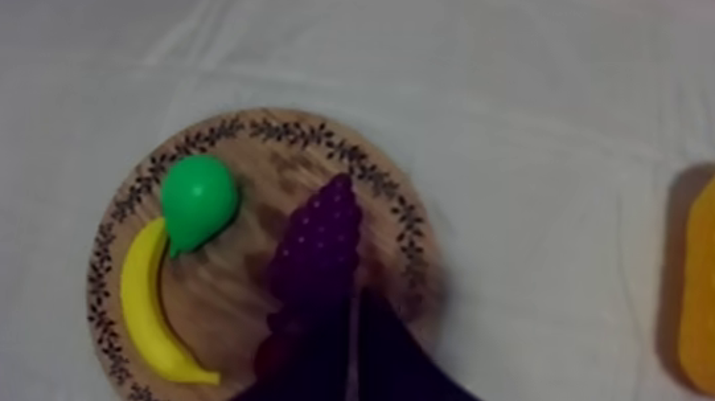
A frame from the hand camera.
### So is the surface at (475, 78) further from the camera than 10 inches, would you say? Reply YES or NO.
YES

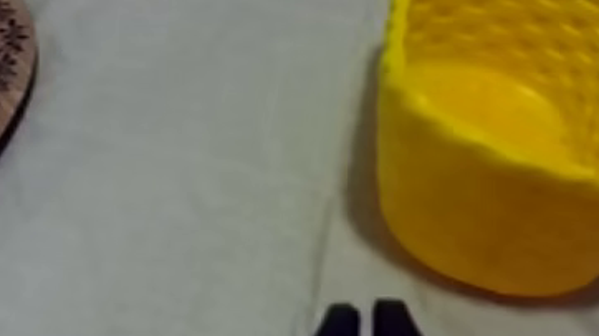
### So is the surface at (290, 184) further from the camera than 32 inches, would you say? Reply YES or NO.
NO

